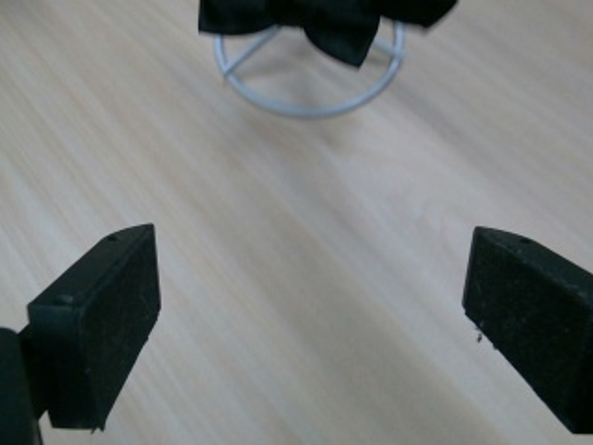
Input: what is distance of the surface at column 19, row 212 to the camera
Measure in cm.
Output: 25.3 cm
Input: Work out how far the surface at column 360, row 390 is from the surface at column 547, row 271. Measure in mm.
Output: 167 mm
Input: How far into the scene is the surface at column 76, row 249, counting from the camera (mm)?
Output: 245 mm
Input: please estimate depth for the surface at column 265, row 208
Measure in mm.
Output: 252 mm
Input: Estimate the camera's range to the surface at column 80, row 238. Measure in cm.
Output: 24.7 cm
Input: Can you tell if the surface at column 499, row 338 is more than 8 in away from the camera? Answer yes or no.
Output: no
